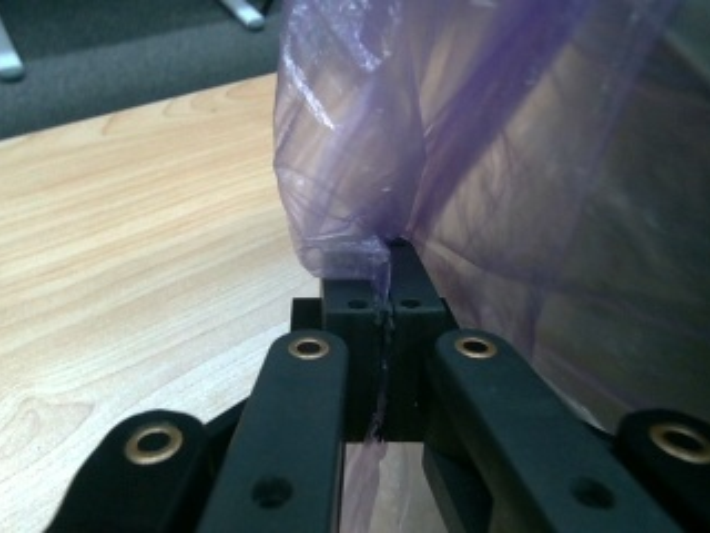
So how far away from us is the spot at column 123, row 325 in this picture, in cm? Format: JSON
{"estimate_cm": 21.7}
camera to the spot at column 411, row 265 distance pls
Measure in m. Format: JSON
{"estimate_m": 0.101}
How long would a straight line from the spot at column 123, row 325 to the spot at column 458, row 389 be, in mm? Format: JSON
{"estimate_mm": 193}
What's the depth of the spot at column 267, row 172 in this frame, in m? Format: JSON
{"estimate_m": 0.299}
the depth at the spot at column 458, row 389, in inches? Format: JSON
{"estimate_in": 2.7}
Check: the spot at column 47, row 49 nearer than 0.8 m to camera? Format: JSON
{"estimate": false}
